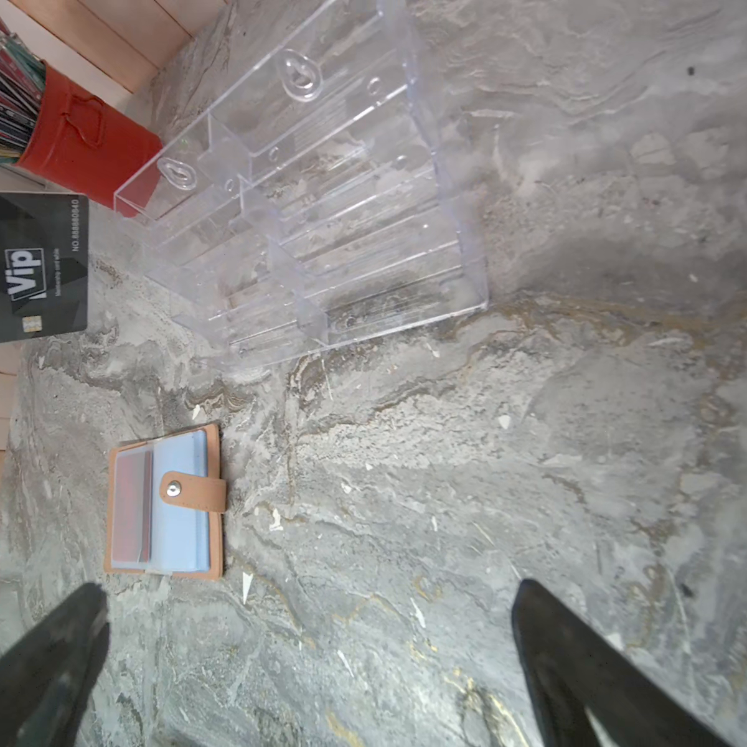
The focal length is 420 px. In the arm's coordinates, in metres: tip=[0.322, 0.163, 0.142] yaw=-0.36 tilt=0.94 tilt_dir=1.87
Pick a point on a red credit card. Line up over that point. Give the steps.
Red credit card: pixel (135, 505)
Spot straight below the gripper: (498, 539)
Offset right in the picture ~ -0.302 m
Offset up in the picture ~ 0.000 m
Picture right, in the arm's axes = (cos(yaw), sin(yaw)) = (cos(-0.36), sin(-0.36)) = (0.936, -0.352)
Picture up, in the arm's axes = (-sin(yaw), cos(yaw)) = (0.352, 0.936)
Move = offset right * picture right + offset up * picture up = -0.302 * (0.936, -0.352) + 0.000 * (0.352, 0.936) = (-0.283, 0.106) m
New position = tip + move = (0.322, 0.163) + (-0.283, 0.106) = (0.039, 0.269) m
Distance to move = sqrt((-0.283)**2 + 0.106**2) = 0.302 m
Lined up to begin with (within 0.02 m)? 0.302 >= 0.02, so no
